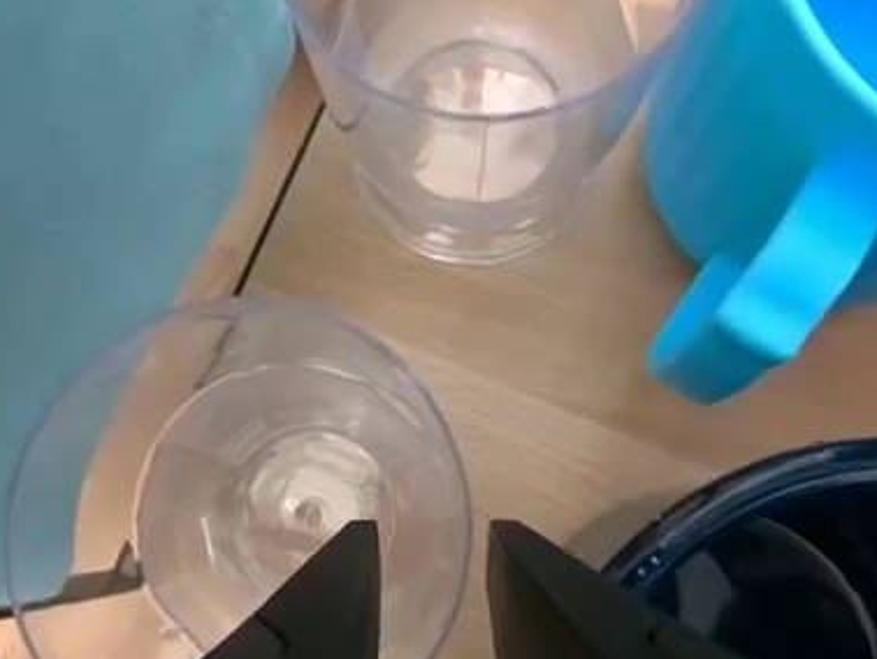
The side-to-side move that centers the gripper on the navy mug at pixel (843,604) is 3.8in to the right.
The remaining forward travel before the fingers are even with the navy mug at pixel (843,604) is 1.9in.
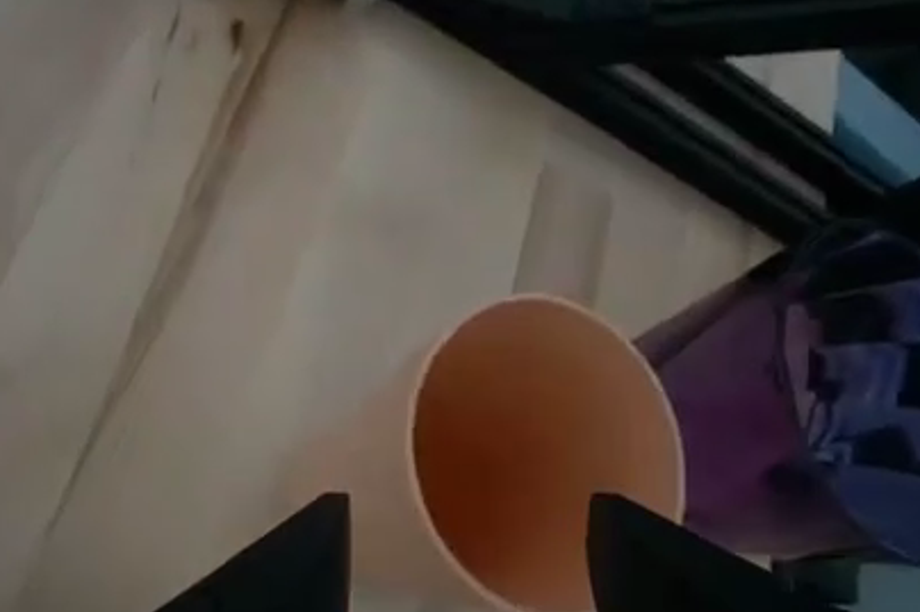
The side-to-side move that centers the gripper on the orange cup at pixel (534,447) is 1.0in to the right.
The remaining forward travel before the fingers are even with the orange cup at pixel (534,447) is 4.0in.
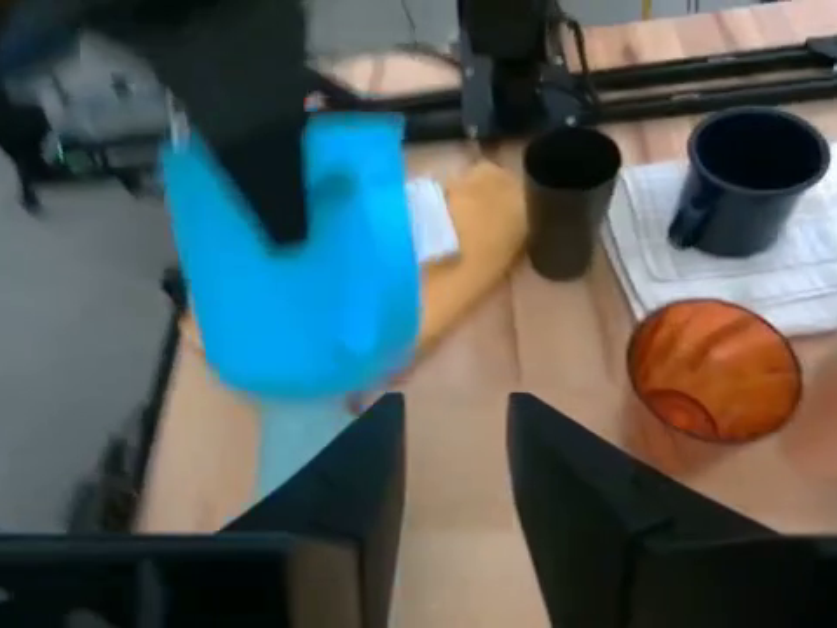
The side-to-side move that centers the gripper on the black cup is 4.5in to the right.
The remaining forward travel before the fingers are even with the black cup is 13.4in.
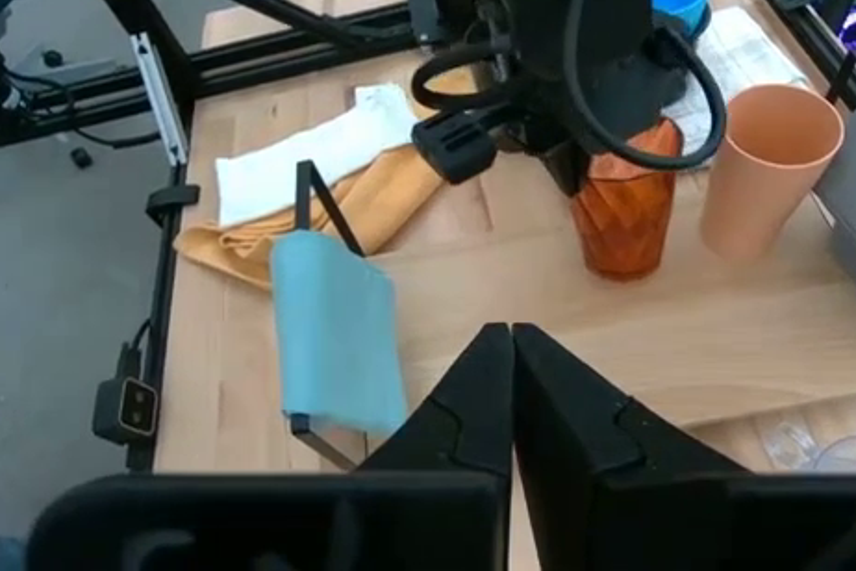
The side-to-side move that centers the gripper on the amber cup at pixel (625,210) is 4.1in to the right.
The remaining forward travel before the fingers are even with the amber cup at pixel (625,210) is 11.8in.
